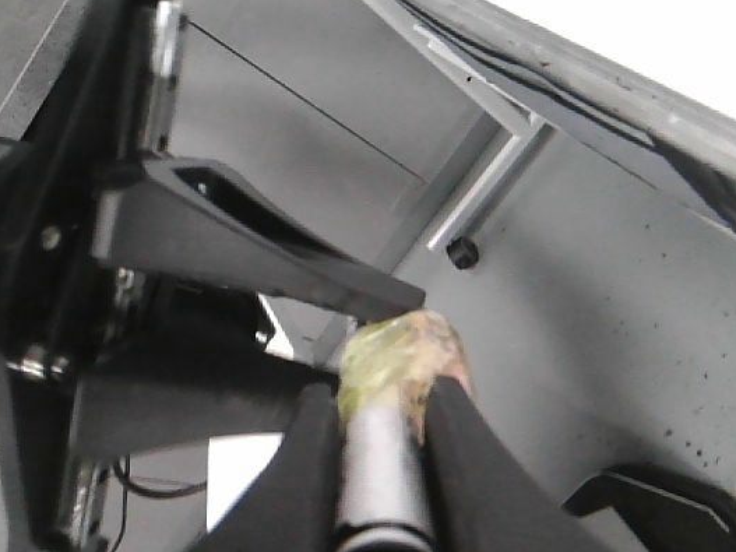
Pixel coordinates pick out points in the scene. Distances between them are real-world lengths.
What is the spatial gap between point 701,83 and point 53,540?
0.823 feet

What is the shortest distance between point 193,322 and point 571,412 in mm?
1066

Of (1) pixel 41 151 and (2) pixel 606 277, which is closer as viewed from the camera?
(1) pixel 41 151

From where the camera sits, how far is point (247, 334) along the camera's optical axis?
19.2 centimetres

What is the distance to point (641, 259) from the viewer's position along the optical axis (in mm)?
1151

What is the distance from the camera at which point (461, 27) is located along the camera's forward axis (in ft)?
1.160

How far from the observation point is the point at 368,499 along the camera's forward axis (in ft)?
0.286

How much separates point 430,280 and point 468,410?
1341 millimetres

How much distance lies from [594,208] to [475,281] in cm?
26.9

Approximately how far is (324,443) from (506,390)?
119.8cm

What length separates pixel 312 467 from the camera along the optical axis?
0.087 metres

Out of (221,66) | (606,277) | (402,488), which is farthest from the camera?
(606,277)

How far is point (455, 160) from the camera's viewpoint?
4.325ft

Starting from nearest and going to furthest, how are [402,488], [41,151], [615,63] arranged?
[402,488]
[41,151]
[615,63]

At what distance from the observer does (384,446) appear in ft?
0.321

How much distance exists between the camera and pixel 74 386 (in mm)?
172

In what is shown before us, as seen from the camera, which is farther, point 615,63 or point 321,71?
point 321,71

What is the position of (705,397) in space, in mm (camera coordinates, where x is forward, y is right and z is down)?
(1018, 499, 179)

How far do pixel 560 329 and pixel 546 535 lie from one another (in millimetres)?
1188

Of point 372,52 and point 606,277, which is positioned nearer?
point 372,52

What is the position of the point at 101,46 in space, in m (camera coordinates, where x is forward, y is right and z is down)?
(0.160, -0.062, -0.054)

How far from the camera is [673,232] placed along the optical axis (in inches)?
44.25

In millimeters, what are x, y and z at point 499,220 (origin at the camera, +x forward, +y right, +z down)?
(1367, 264, -112)
